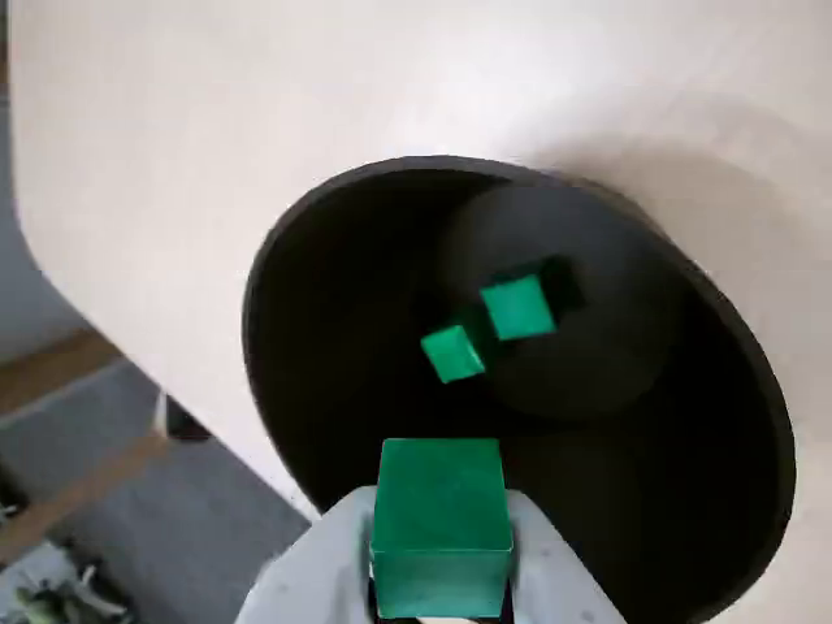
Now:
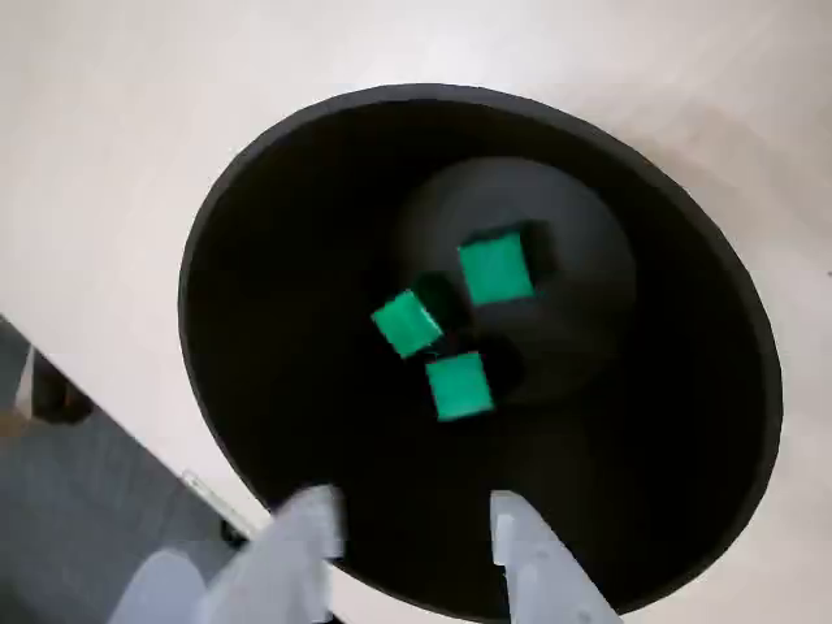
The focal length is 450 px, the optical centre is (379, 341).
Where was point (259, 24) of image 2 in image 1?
[291, 92]
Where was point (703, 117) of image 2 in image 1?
[729, 113]
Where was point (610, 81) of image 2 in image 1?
[622, 91]
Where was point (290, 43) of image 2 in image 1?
[319, 105]
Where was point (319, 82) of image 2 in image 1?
[347, 135]
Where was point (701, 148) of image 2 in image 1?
[731, 145]
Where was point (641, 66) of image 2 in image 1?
[653, 72]
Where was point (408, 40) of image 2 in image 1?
[420, 86]
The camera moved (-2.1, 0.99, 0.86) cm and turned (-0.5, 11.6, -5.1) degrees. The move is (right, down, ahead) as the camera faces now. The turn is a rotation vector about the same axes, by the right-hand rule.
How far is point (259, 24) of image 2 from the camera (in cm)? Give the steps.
Same point in image 1: (291, 92)
Lens distortion: small
Without the rotation = (291, 92) rotated by (0.5, -11.6, 5.1) degrees = (215, 61)
Shift in x = 215 - 259 = -44 px
Pixels from centre = 215 - 379 = -164 px
Depth = (focal length · move right - pixels from centre · move ahead) / shift = (450 · (-2.1) - (-164) · 0.86) / (-44) = (-945 - (-141.04)) / (-44) = -803.96 / (-44) = 18.3 cm
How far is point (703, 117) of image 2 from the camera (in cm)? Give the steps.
Same point in image 1: (729, 113)
Lens distortion: small
Without the rotation = (729, 113) rotated by (0.5, -11.6, 5.1) degrees = (618, 161)
Shift in x = 618 - 703 = -85 px
Pixels from centre = 618 - 379 = 239 px
Depth = (focal length · move right - pixels from centre · move ahead) / shift = (450 · (-2.1) - 239 · 0.86) / (-85) = (-945 - 205.54) / (-85) = -1150.54 / (-85) = 13.5 cm
